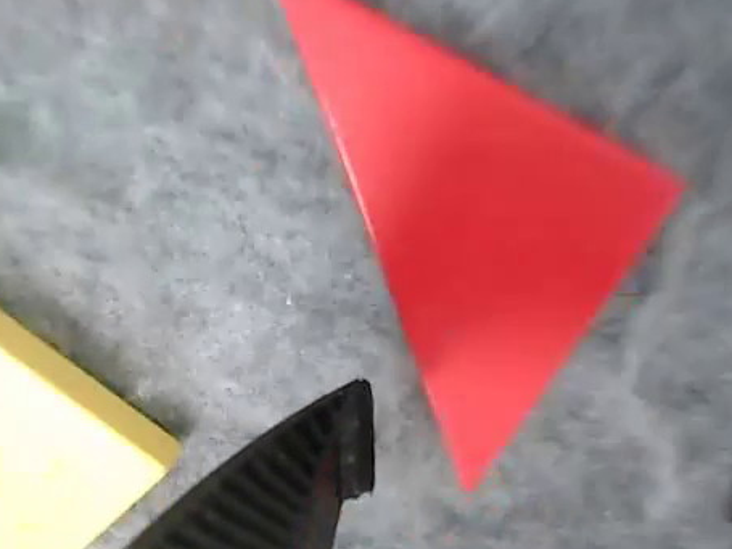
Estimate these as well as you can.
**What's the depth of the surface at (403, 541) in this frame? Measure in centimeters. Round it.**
About 15 cm.

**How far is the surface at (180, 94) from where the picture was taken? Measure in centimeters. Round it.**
About 12 cm.

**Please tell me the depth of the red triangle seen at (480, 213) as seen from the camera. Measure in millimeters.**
About 116 mm.

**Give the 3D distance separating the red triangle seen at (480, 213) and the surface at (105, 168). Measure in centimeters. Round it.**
About 6 cm.

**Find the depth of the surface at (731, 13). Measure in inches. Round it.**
About 4 in.

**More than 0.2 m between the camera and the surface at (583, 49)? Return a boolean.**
False

